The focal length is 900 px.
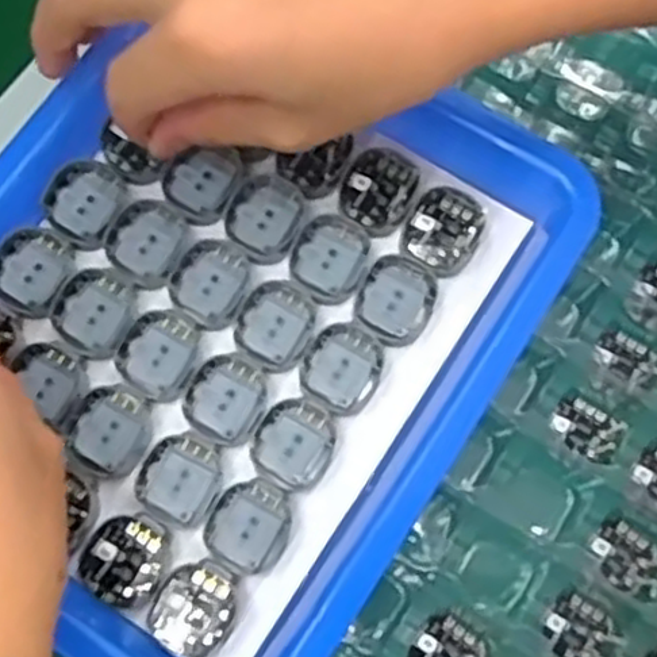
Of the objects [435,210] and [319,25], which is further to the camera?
[435,210]

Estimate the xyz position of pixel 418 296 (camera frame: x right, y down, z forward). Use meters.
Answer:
(0.029, -0.010, 0.298)

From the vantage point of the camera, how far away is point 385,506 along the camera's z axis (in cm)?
28.1

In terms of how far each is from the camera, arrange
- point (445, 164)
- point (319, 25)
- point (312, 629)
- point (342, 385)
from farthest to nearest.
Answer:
point (445, 164)
point (342, 385)
point (312, 629)
point (319, 25)

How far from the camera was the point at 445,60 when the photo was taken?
0.238m

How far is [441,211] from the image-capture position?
30.5 centimetres

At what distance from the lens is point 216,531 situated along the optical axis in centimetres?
27.1

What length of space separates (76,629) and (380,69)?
17.4 cm

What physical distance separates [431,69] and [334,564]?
0.477 feet

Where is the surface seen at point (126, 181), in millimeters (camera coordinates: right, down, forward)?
(-69, -49, 302)

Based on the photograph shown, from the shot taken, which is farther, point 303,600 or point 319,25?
point 303,600

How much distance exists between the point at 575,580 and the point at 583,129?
168 mm

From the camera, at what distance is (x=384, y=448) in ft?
0.940

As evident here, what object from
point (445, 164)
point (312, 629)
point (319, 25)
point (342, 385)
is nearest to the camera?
point (319, 25)

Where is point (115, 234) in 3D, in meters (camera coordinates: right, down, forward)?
(-0.071, -0.031, 0.297)

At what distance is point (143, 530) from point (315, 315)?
0.288 feet

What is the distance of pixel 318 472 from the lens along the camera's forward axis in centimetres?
28.1

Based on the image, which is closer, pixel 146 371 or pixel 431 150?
pixel 146 371

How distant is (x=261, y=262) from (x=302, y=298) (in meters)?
0.018

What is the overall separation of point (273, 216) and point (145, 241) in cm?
4.4

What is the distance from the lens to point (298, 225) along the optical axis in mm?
304

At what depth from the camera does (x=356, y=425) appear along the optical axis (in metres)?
0.289

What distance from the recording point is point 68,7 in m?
0.258
